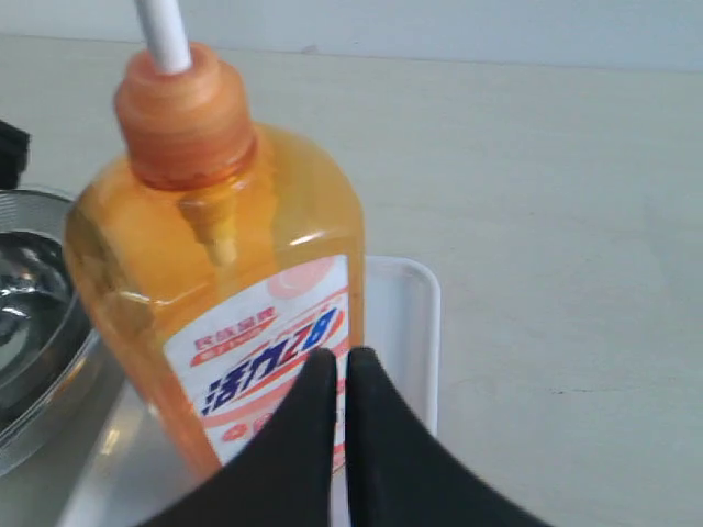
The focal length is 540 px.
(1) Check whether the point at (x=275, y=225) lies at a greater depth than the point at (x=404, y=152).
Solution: no
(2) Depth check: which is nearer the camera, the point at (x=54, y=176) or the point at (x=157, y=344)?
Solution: point at (x=157, y=344)
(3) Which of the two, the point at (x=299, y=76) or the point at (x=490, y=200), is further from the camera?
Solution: point at (x=299, y=76)
